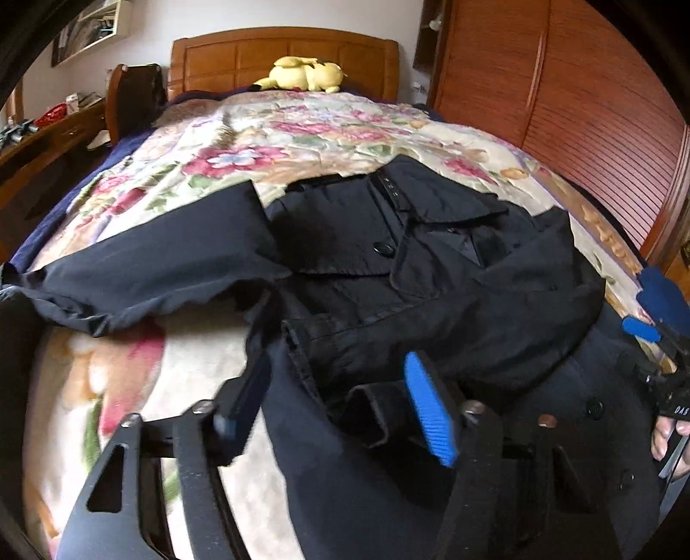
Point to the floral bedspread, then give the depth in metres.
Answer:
(267, 142), 0.507 metres

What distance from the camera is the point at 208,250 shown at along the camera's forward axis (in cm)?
17.1

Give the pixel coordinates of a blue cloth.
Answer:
(660, 293)

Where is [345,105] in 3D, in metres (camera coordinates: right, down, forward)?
(0.029, -0.819, 0.975)

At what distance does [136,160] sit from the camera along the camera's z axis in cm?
47.0

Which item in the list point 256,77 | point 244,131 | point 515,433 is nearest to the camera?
point 515,433

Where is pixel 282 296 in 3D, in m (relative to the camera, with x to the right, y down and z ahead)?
(-0.035, 0.005, 0.163)

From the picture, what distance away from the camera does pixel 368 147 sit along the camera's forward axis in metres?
0.530

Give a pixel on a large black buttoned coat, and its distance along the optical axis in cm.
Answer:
[387,276], 21.9 cm

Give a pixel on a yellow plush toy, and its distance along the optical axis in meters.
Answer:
(302, 78), 0.993 meters

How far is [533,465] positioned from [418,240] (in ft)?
0.764

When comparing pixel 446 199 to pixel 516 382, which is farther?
pixel 446 199

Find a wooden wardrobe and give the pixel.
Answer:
[559, 86]

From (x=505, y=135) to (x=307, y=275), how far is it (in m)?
1.155

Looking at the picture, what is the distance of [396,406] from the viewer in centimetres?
9.9

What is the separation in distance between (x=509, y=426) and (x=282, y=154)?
518mm

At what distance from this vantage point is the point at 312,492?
3.90 inches

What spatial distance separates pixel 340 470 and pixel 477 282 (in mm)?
188

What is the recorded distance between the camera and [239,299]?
0.158m

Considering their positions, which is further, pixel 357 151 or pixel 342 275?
pixel 357 151

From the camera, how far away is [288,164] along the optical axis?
412 millimetres

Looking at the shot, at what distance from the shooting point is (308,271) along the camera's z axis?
19.7 cm
